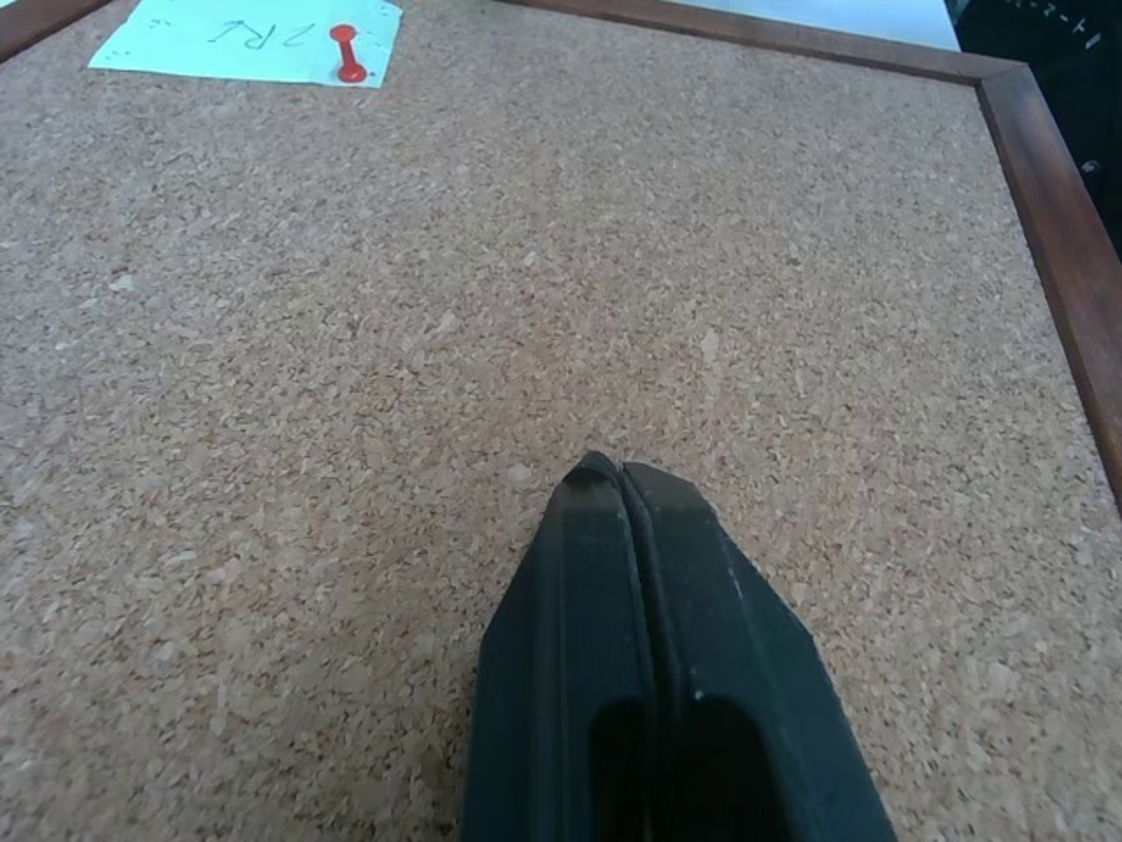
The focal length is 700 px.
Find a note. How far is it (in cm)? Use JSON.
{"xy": [246, 30], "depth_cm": 19.6}
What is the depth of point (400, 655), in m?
0.089
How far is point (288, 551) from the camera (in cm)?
9.7
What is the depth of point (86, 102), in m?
0.166
